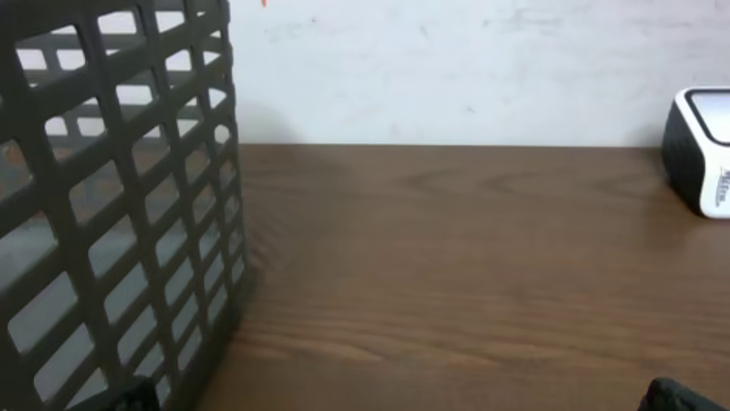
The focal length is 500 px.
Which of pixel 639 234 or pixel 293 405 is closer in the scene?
pixel 293 405

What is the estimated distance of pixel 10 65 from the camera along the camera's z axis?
0.459ft

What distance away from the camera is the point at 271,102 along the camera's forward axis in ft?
1.837

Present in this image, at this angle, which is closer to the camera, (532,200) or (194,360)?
(194,360)

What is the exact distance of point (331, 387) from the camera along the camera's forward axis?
0.302 m

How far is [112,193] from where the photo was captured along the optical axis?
0.193 metres

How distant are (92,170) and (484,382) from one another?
0.237 metres

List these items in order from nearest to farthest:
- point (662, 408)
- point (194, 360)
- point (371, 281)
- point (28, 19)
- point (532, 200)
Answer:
point (662, 408) < point (28, 19) < point (194, 360) < point (371, 281) < point (532, 200)

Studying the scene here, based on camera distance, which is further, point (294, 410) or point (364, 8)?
point (364, 8)

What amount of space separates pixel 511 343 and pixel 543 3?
1.119 ft

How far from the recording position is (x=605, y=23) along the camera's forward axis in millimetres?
493

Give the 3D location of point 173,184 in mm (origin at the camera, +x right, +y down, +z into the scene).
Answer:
(-88, -9, 239)

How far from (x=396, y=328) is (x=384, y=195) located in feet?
0.592

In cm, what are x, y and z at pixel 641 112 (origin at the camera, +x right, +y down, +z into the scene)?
(30.0, -10.2, 53.0)

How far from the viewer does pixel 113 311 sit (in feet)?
0.655

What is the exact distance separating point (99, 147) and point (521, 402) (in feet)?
0.818

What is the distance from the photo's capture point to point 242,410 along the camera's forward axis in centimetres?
29.0

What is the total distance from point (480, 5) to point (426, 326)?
32.6 centimetres

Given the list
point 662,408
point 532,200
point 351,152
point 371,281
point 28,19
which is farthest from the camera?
point 351,152

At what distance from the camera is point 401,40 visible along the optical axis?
516mm

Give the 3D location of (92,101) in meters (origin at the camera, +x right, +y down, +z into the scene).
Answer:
(-0.095, -0.036, 0.182)

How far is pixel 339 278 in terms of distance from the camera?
15.45 inches

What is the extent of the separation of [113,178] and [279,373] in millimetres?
165
